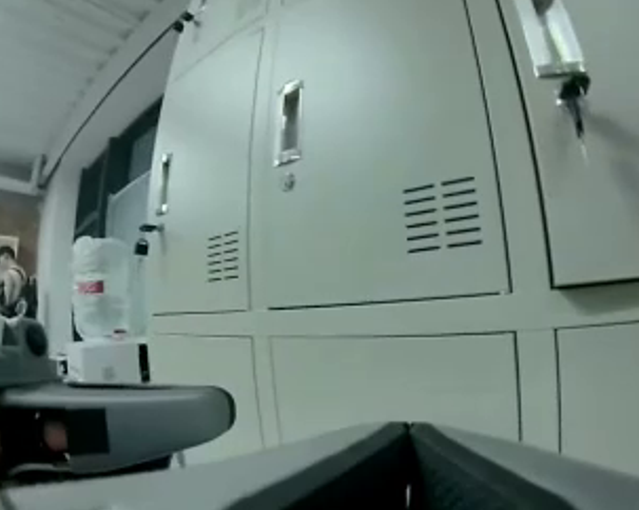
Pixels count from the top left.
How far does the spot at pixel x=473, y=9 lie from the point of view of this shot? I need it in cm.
about 24.5 centimetres
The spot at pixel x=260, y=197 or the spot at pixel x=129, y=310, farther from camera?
the spot at pixel x=129, y=310
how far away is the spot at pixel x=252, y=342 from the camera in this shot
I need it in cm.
about 37.9 centimetres
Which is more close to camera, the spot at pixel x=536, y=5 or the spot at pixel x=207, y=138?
the spot at pixel x=536, y=5
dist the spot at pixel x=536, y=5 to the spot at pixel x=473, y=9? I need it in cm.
about 6.9 centimetres
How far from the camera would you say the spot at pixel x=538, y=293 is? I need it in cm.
about 19.5 centimetres
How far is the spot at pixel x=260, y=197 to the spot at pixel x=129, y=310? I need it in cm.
about 148.7 centimetres
